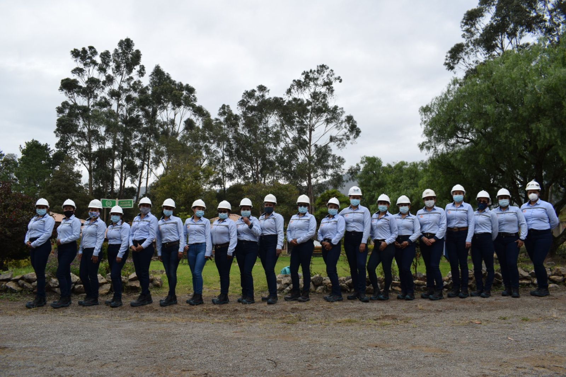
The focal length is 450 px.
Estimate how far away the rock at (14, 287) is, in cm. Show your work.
Opposite edges: (4, 285), (22, 288)
Actual span ≈ 38.1 cm
Span in the image = √((22 − 4)² + (288 − 285)²) = 18 px
Distance = focal length × actual span ÷ span in the image = 450 × 38.1 ÷ 18 = 952.5 cm
